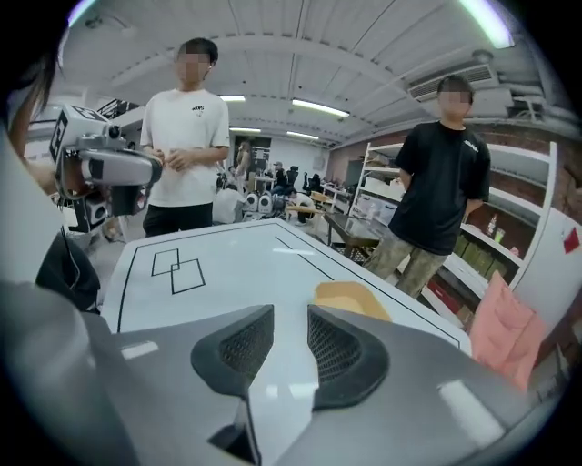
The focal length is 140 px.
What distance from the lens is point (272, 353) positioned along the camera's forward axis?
16.5 cm

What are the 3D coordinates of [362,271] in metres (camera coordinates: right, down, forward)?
(0.216, 0.111, 0.382)

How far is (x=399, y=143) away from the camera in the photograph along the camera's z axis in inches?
89.19

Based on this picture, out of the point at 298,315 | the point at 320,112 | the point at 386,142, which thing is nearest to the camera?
the point at 298,315

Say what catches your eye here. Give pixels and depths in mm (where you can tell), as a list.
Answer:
- black shirt (436, 183)
- container (350, 299): 268 mm

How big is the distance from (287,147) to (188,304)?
20.085 feet

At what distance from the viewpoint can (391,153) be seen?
85.01 inches

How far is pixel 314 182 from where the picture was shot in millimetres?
4925

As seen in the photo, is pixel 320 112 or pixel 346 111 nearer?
pixel 346 111

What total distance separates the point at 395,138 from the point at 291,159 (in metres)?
3.834

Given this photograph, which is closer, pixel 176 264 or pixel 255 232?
pixel 176 264

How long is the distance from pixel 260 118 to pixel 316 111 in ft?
7.063

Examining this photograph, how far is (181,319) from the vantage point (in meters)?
0.171

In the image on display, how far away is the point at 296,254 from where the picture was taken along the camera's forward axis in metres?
0.412

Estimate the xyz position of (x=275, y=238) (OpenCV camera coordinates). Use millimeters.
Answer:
(-53, 11, 483)

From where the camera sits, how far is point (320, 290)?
0.254 meters

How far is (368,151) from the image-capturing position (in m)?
2.492

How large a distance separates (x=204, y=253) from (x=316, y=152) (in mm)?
6191
